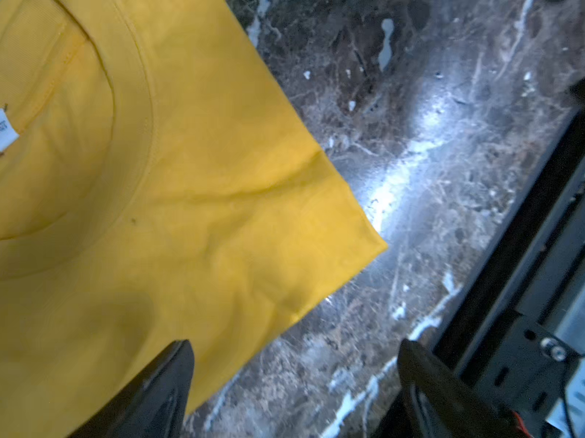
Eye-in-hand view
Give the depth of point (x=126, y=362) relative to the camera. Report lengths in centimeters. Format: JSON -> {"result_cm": 14.3}
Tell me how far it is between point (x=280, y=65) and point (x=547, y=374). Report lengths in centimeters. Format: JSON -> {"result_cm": 26.4}
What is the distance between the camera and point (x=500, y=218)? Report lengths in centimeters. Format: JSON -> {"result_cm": 16.7}
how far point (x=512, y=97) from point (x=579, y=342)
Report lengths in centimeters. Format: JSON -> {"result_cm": 17.0}
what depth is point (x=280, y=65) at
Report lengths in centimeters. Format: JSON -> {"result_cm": 14.3}
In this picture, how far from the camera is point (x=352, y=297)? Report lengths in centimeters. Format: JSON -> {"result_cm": 16.1}
